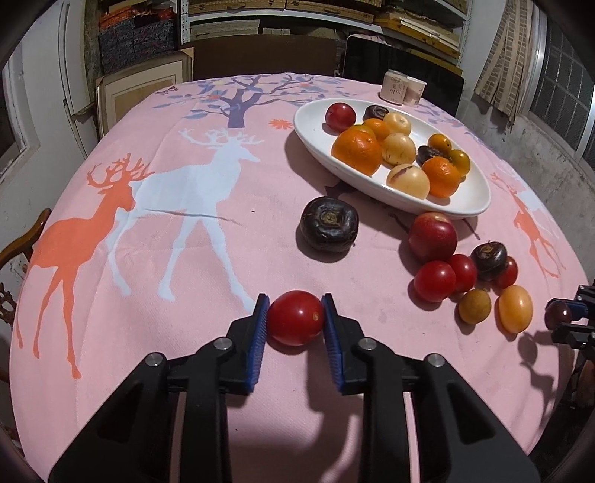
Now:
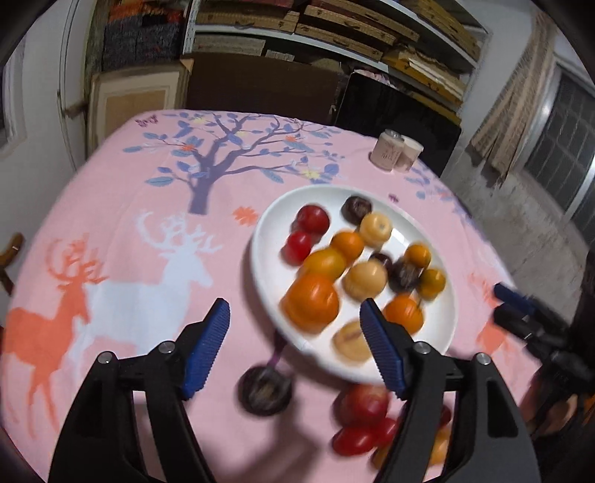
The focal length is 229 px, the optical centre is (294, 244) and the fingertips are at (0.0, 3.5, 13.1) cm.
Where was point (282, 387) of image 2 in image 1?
[347, 212]
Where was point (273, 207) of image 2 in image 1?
[305, 106]
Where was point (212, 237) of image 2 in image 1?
[254, 136]
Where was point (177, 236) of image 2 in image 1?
[222, 138]
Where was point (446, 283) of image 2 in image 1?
[471, 164]
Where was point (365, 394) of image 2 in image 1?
[432, 217]
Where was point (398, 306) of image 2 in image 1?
[432, 161]
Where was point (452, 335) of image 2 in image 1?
[488, 202]
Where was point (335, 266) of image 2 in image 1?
[369, 134]
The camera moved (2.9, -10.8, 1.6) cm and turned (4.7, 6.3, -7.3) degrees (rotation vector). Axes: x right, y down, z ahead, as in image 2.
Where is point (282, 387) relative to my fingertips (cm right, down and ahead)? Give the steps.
In image 1: (347, 212)
Lens distortion: too large to triangulate
Depth by eye ≈ 13.8 cm
Right of the camera ≈ -0.8 cm
Down from the camera ≈ 10.0 cm
From the fingertips = (right, down, depth) - fingertips = (-0.8, 10.0, 13.8) - (0.0, 3.5, 13.1) = (-0.8, 6.5, 0.7) cm
Is that point where the fingertips would close? no
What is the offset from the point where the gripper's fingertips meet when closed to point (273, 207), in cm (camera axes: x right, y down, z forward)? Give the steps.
In image 1: (305, 106)
Lens distortion: too large to triangulate
Depth by eye ≈ 24.5 cm
Right of the camera = (x - centre x) × depth / focal length = (273 - 294) × 24.5 / 229 = -2.2 cm
Down from the camera = (y - centre y) × depth / focal length = (207 - 244) × 24.5 / 229 = -4.0 cm
From the fingertips = (right, down, depth) - fingertips = (-2.2, -4.0, 24.5) - (0.0, 3.5, 13.1) = (-2.2, -7.5, 11.4) cm
Is that point where the fingertips would close? no
